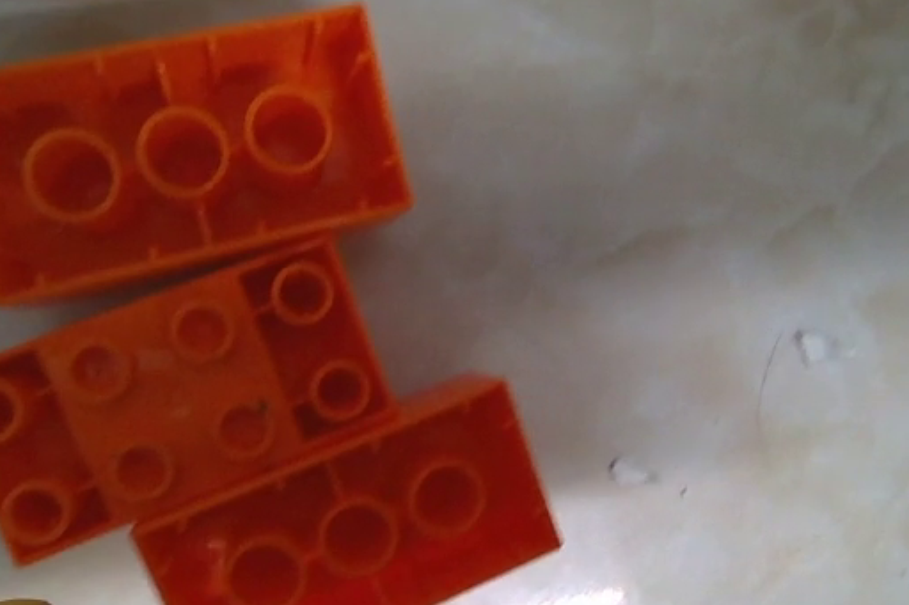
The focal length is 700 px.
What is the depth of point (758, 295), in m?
0.149
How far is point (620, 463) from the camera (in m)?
0.146
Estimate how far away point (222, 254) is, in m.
0.106
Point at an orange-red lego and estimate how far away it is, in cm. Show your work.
Location: (107, 167)
Opposite edges: (142, 43), (195, 263)
Apparent span = √((195 − 142)² + (263 − 43)²) = 226 px
Real span ≈ 3.2 cm
Distance = focal length × real span / apparent span = 700 × 3.2 / 226 = 9.9 cm
